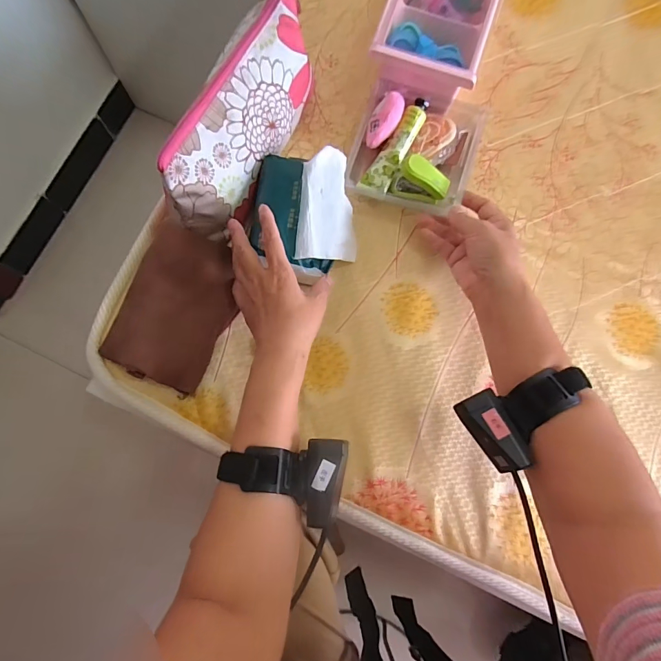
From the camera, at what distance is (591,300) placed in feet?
1.492

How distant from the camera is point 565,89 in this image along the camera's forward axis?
518 millimetres

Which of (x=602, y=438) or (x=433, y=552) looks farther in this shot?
(x=433, y=552)

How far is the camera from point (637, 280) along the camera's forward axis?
46.8 cm

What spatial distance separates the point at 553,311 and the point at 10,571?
4.381 feet

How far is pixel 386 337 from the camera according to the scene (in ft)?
1.415

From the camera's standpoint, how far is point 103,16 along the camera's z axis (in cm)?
77.4

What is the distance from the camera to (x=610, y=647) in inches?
9.09

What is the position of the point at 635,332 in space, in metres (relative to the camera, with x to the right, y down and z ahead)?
(0.340, 0.004, 0.453)

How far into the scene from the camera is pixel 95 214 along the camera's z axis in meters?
0.931

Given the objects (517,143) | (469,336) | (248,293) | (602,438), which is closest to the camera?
(602,438)

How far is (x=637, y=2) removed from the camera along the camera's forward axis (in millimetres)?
557

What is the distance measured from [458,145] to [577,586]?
447mm

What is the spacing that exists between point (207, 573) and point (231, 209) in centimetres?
33.2

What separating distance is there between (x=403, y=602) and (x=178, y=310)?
538 mm

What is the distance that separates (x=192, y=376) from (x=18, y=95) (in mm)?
710

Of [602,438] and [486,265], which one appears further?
[486,265]

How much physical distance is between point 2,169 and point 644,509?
41.01 inches

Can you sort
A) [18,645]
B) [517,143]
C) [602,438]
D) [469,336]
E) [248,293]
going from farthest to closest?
[18,645]
[517,143]
[469,336]
[248,293]
[602,438]

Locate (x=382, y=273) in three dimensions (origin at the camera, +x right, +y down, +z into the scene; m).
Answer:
(0.059, -0.064, 0.458)

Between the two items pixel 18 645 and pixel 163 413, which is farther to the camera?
pixel 18 645

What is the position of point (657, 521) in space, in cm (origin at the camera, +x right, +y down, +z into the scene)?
(22.2, 13.1, 27.0)

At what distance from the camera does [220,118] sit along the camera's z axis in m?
0.374
